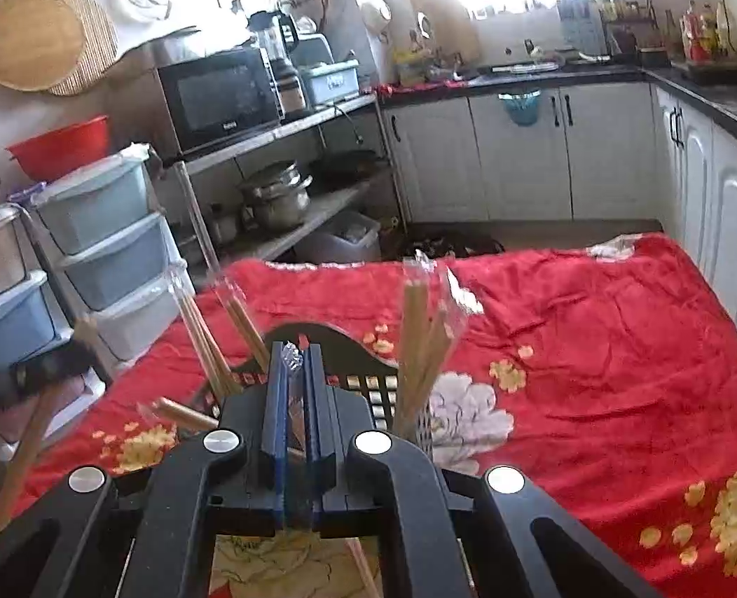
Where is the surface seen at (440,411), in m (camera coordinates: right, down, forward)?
(0.071, 0.108, 0.403)

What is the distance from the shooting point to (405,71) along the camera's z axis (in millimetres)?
2131

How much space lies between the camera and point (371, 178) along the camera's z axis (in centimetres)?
184.2

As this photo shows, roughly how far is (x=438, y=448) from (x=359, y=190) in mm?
1492

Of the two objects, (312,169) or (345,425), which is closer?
(345,425)

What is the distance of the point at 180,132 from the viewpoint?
100.2cm

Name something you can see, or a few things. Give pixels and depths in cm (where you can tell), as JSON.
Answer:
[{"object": "microwave", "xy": [215, 99], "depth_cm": 107.3}, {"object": "red floral cloth", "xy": [614, 351], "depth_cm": 39.7}, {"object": "chopsticks", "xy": [33, 449]}, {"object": "black perforated utensil holder", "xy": [373, 393]}]

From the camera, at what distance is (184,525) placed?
0.057 metres

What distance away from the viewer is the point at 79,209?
795mm

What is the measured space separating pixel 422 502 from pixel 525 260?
584 millimetres

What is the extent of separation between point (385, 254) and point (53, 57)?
1.552 meters

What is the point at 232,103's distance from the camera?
3.680ft

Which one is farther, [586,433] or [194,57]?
[194,57]

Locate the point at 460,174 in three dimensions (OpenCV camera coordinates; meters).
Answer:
(0.440, -0.565, 1.911)

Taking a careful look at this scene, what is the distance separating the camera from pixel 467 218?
6.653 feet

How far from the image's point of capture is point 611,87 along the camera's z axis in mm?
1377

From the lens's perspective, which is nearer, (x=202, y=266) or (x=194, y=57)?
(x=194, y=57)

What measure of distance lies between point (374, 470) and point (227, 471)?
2.8 centimetres
